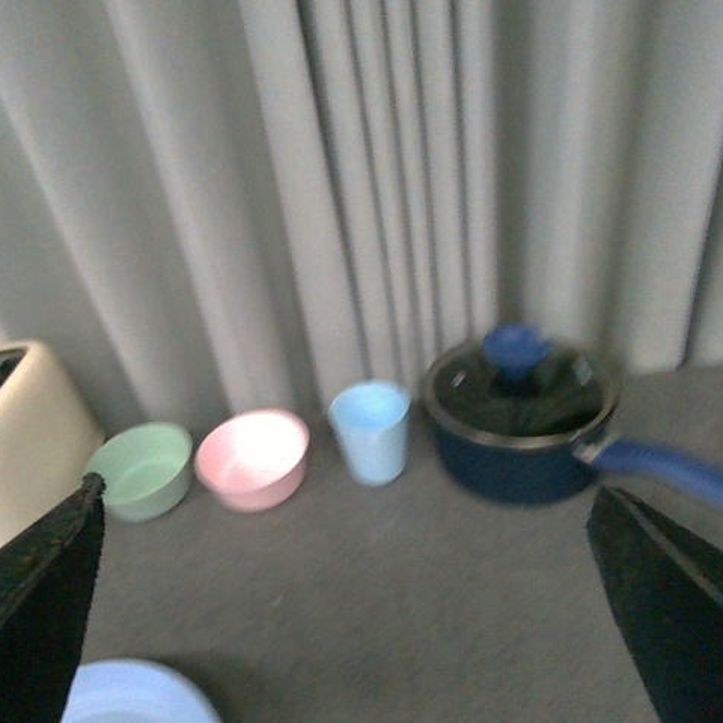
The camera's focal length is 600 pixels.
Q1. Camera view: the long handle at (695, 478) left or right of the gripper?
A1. Right.

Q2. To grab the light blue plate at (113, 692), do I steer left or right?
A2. Left.

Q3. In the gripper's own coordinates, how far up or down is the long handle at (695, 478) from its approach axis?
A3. Down: 0.210 m.

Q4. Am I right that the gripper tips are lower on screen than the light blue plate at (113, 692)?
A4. No.

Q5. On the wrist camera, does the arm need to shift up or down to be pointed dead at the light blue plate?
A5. Down.

